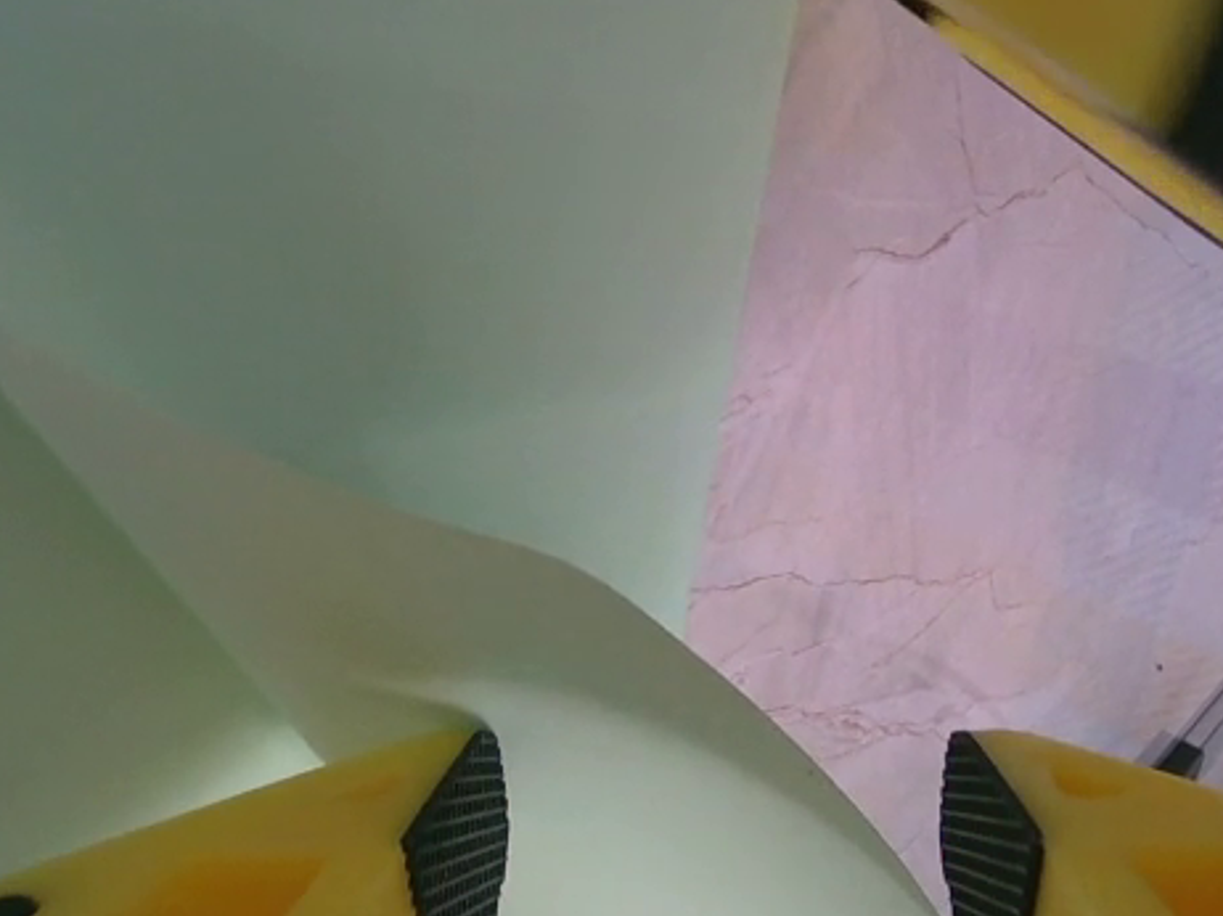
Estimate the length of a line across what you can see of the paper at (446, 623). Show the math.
Physical size ≈ 2.7 cm
Edges: (321, 749), (521, 549)
Size in the image = √((521 − 321)² + (749 − 549)²) = 283 px
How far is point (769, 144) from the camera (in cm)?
12.5
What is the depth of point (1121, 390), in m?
0.25
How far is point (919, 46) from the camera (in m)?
0.14
